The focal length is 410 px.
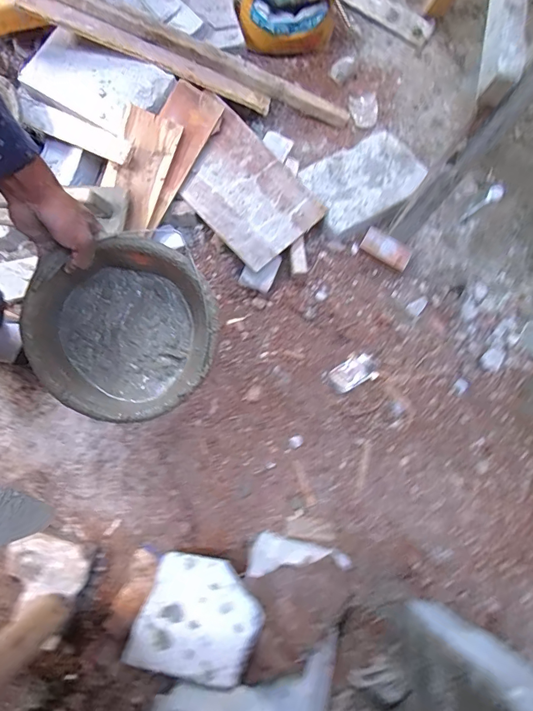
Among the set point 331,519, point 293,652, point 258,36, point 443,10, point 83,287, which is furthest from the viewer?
point 443,10

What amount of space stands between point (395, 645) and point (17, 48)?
67.17 inches

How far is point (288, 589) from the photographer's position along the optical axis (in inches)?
32.91

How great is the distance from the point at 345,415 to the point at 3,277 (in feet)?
2.68

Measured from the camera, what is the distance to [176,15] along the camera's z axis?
3.305ft

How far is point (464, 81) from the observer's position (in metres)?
1.12

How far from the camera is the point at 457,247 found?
1.07 m

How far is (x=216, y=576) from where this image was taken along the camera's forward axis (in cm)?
81.6

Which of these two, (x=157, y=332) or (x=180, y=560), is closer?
(x=157, y=332)

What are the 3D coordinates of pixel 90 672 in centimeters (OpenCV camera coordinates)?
(-37.5, 67.6, 87.0)

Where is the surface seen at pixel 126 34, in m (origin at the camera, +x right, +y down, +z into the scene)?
(-0.319, -0.732, 0.933)

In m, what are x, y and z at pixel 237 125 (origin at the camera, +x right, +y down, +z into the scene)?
(-0.071, -0.561, 0.997)

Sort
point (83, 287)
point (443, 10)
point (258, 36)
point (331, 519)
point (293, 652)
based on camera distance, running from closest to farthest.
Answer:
point (83, 287) → point (293, 652) → point (331, 519) → point (258, 36) → point (443, 10)

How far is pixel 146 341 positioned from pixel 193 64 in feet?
2.50

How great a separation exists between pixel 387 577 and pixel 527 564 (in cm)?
30.4

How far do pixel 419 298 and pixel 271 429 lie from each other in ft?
1.64

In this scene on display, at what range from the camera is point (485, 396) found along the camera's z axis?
997mm

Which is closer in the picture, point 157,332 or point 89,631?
point 157,332

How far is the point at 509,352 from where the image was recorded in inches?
39.51

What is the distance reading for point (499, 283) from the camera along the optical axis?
1.04 meters

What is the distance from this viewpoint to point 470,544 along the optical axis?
2.961 ft

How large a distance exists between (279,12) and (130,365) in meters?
1.00
